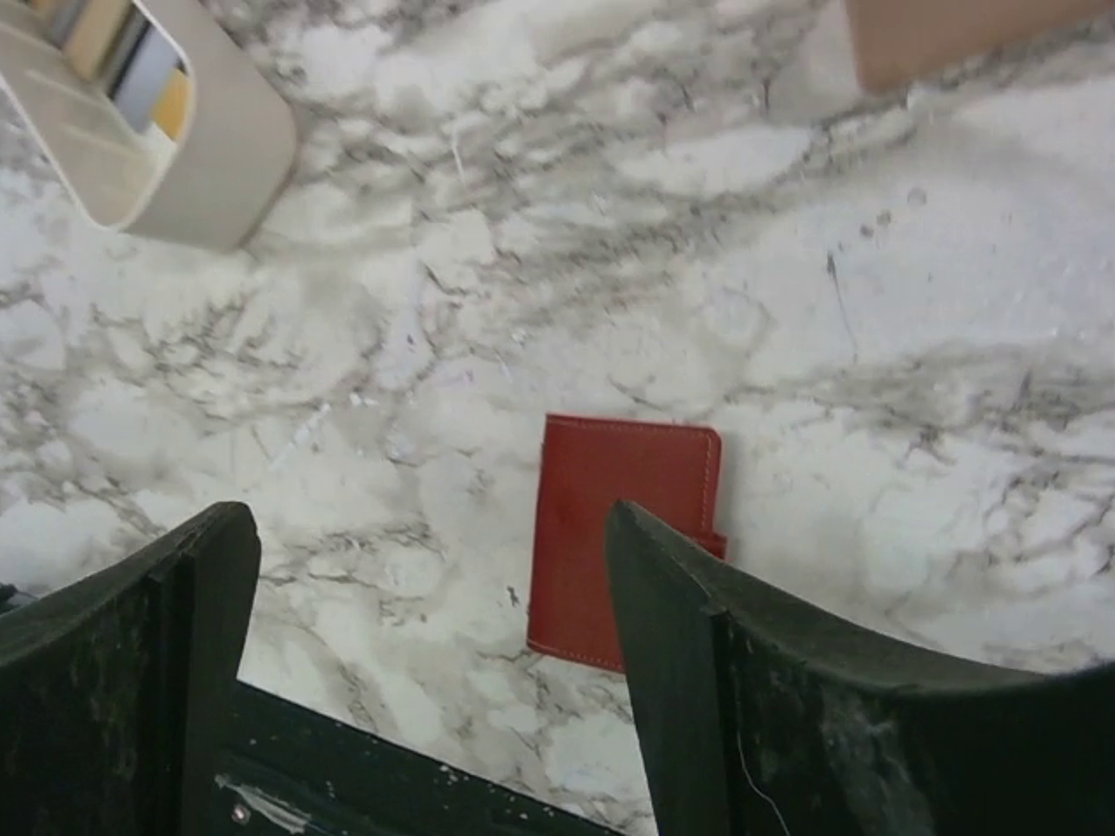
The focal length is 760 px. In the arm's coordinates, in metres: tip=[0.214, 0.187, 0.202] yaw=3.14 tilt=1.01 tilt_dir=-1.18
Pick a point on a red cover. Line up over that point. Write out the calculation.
Red cover: pixel (641, 462)
Spot straight below the gripper: (674, 479)
Gap right in the picture ~ -0.013 m
Gap up in the picture ~ 0.006 m
Picture right, in the arm's axes = (cos(yaw), sin(yaw)) = (cos(3.14), sin(3.14)) = (-1.000, 0.002)
Picture up, in the arm's axes = (-sin(yaw), cos(yaw)) = (-0.002, -1.000)
Move = gap right * picture right + gap up * picture up = -0.013 * (-1.000, 0.002) + 0.006 * (-0.002, -1.000) = (0.013, -0.006) m
New position = tip + move = (0.214, 0.187) + (0.013, -0.006) = (0.227, 0.181) m
Distance to move = sqrt(0.013**2 + (-0.006)**2) = 0.014 m
Lined up already (within 0.02 m)? 0.014 < 0.02, so yes
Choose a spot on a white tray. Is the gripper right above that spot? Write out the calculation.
White tray: pixel (185, 192)
Spot straight below the gripper: (674, 479)
Gap right in the picture ~ -0.226 m
Gap up in the picture ~ 0.142 m
Picture right, in the arm's axes = (cos(yaw), sin(yaw)) = (cos(3.14), sin(3.14)) = (-1.000, 0.002)
Picture up, in the arm's axes = (-sin(yaw), cos(yaw)) = (-0.002, -1.000)
Move = gap right * picture right + gap up * picture up = -0.226 * (-1.000, 0.002) + 0.142 * (-0.002, -1.000) = (0.226, -0.142) m
New position = tip + move = (0.214, 0.187) + (0.226, -0.142) = (0.440, 0.045) m
Distance to move = sqrt(0.226**2 + (-0.142)**2) = 0.267 m
Lined up (within 0.02 m)? 0.267 >= 0.02, so no
